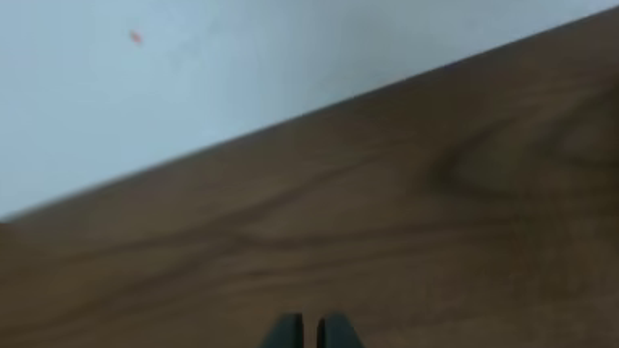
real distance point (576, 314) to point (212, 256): 29.8cm
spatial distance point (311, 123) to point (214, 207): 12.2cm
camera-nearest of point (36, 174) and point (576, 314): Point (576, 314)
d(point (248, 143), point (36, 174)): 23.6cm
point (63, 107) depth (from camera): 46.2cm
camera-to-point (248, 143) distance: 51.8cm
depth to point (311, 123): 49.6cm
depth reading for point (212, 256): 48.4cm
